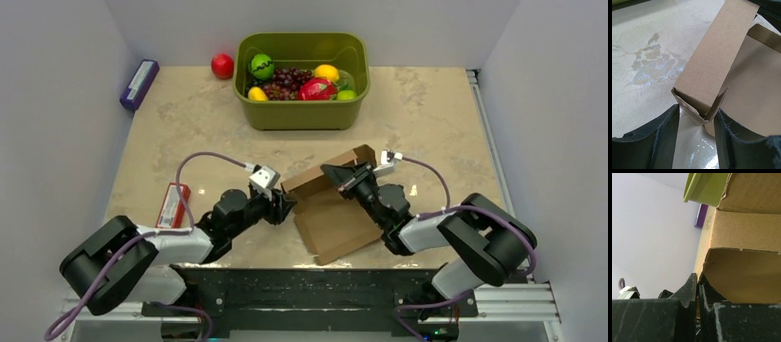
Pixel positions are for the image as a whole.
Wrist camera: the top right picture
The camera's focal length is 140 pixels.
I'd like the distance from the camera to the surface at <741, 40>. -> 4.1 in.
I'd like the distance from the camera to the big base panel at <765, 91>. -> 9.9 in.
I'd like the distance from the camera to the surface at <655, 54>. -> 10.0 in.
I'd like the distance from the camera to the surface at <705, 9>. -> 13.4 in.
